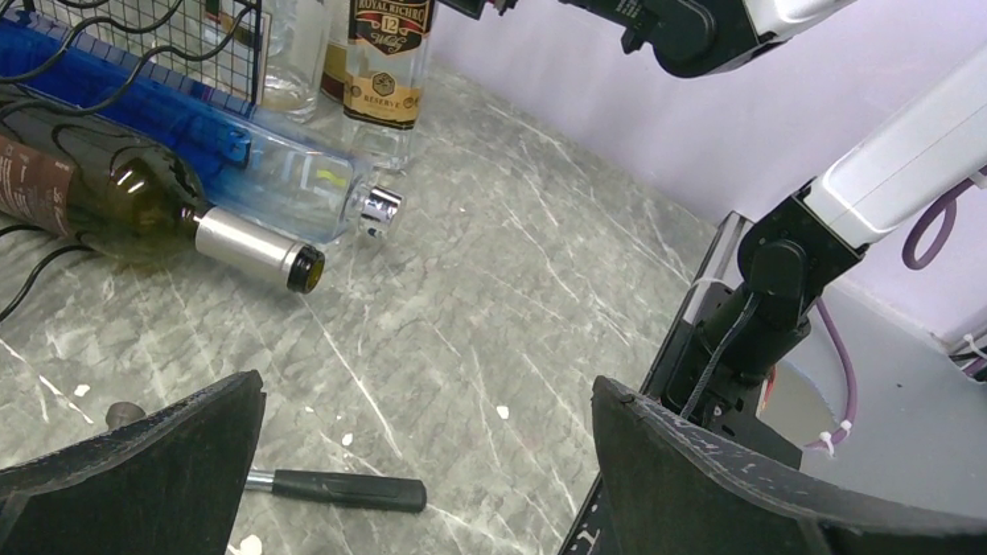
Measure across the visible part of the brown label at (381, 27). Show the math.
Real size ≈ 6.5 cm
Opposite edges: (350, 27), (430, 27)
Apparent size = 430 − 350 = 80 px
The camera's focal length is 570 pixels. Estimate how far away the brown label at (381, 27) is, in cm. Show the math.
Distance = focal length × real size ÷ apparent size = 570 × 6.5 ÷ 80 = 46.3 cm
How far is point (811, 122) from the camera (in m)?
0.615
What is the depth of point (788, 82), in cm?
60.8
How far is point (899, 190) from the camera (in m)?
0.347
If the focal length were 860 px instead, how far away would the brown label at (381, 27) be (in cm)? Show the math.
Distance = focal length × real size ÷ apparent size = 860 × 6.5 ÷ 80 = 69.9 cm
